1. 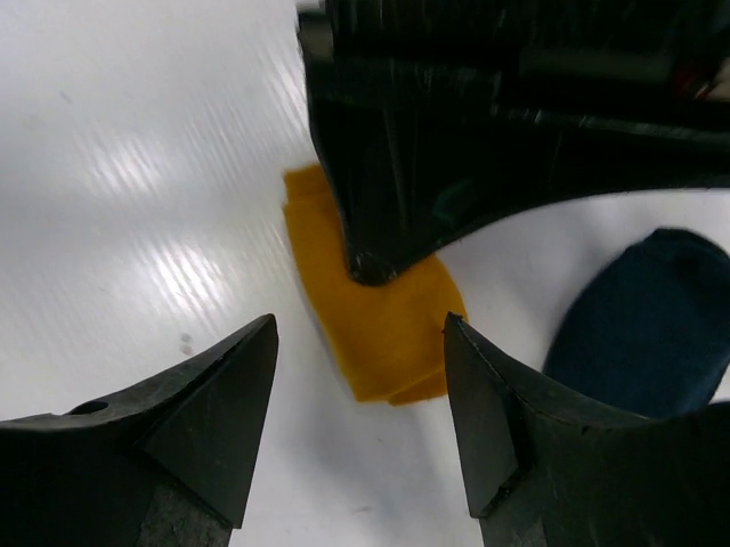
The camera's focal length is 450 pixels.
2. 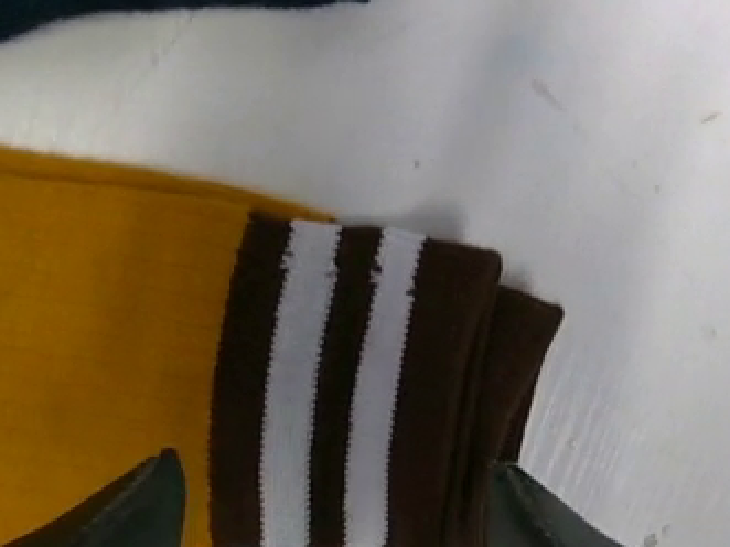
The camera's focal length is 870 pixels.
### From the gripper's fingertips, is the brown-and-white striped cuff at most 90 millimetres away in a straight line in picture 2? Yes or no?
Yes

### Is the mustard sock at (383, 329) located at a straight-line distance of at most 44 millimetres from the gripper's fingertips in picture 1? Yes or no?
Yes

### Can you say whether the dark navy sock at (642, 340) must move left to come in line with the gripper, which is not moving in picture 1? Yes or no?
Yes

